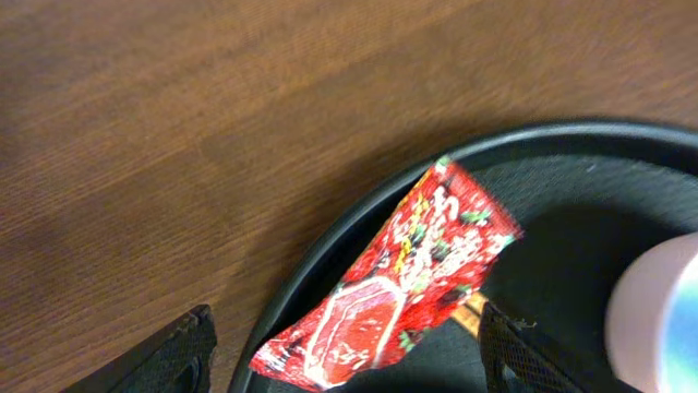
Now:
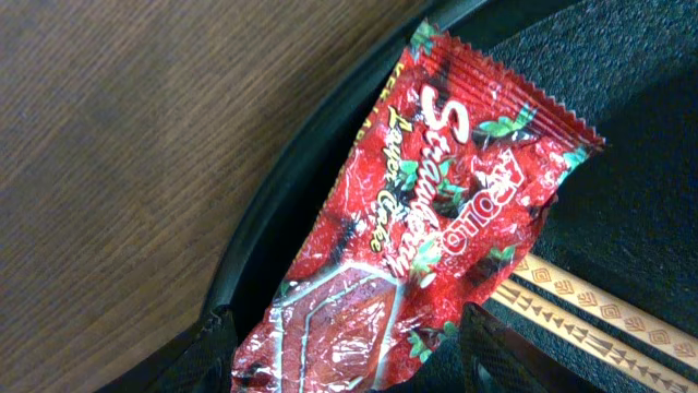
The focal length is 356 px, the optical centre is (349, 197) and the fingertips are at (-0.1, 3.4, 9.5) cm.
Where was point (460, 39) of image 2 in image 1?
[462, 167]
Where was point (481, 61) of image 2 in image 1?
[469, 181]
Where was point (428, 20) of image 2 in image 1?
[448, 153]
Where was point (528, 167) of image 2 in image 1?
[484, 240]
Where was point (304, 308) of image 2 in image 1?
[346, 302]
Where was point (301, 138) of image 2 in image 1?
[366, 199]
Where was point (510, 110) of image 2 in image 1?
[480, 208]
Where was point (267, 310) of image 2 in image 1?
[324, 299]
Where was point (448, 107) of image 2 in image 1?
[448, 200]
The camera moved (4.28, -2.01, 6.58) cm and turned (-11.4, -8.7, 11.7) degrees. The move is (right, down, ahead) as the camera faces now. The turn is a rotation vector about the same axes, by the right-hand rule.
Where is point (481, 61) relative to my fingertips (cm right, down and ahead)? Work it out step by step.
In image 1: (469, 181)
Lens distortion: small
With the camera's turn undone = (469, 181) rotated by (11.4, 8.7, -11.7) degrees = (525, 72)
Shift in x = 525 - 481 = 44 px
Pixels from centre = 525 - 349 = 176 px
Depth = (focal length × move right - pixels from centre × move ahead) / shift = (356 × 4.28 - 176 × 6.58) / 44 = (1523.68 - 1158.08) / 44 = 365.6 / 44 = 8.3 cm
Right of the camera = (x - centre x) × depth / focal length = (481 - 349) × 8.3 / 356 = 3.1 cm
Down from the camera = (y - centre y) × depth / focal length = (61 - 197) × 8.3 / 356 = -3.2 cm
Offset = (right, down, depth) - fingertips = (3.1, -3.2, 8.3) - (-0.1, 3.4, 9.5) = (3.2, -6.6, -1.2) cm
Between the fingers? no
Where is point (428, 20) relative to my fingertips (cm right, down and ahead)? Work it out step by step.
In image 1: (448, 153)
Lens distortion: small
With the camera's turn undone = (448, 153) rotated by (11.4, 8.7, -11.7) degrees = (496, 46)
Shift in x = 496 - 428 = 68 px
Pixels from centre = 496 - 349 = 147 px
Depth = (focal length × move right - pixels from centre × move ahead) / shift = (356 × 4.28 - 147 × 6.58) / 68 = (1523.68 - 967.26) / 68 = 556.42 / 68 = 8.2 cm
Right of the camera = (x - centre x) × depth / focal length = (428 - 349) × 8.2 / 356 = 1.8 cm
Down from the camera = (y - centre y) × depth / focal length = (20 - 197) × 8.2 / 356 = -4.1 cm
Offset = (right, down, depth) - fingertips = (1.8, -4.1, 8.2) - (-0.1, 3.4, 9.5) = (1.9, -7.5, -1.3) cm
Between the fingers? no
